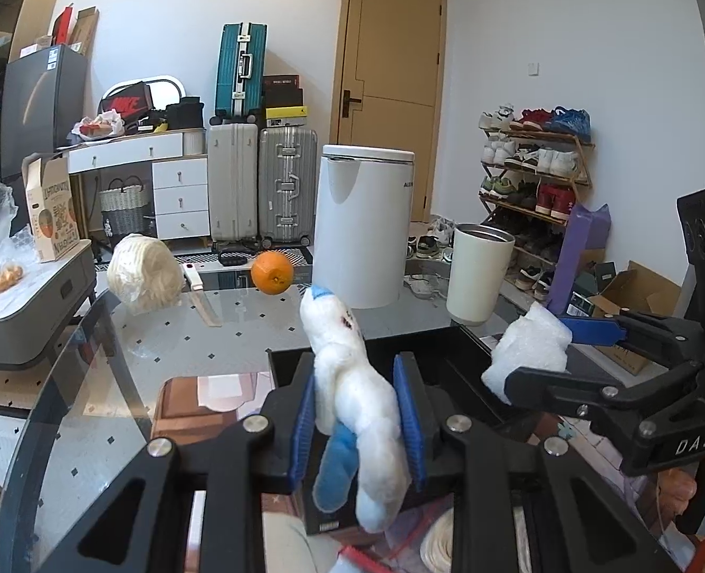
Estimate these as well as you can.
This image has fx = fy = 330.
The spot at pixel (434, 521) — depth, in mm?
178 millimetres
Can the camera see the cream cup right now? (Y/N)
Y
